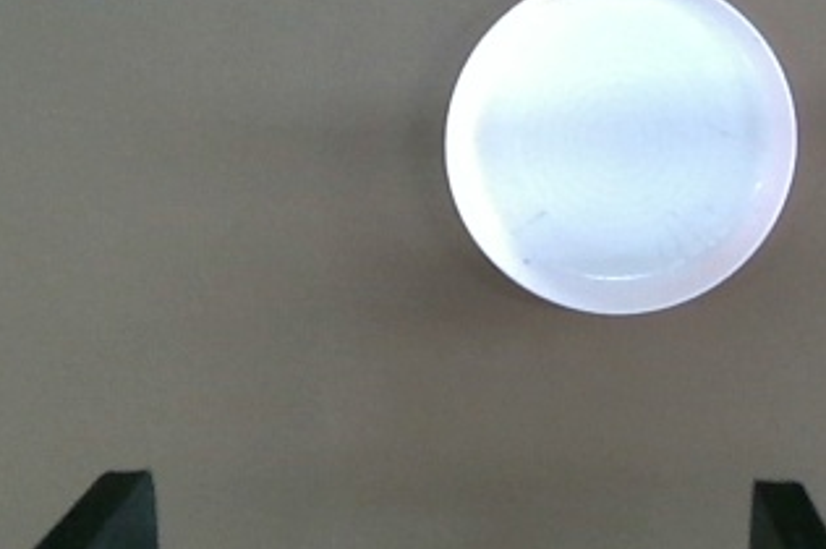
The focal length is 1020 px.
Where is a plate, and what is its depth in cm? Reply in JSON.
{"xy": [623, 145], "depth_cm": 54.8}
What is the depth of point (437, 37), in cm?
54.1
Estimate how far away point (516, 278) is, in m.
0.55
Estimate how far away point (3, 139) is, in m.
0.55
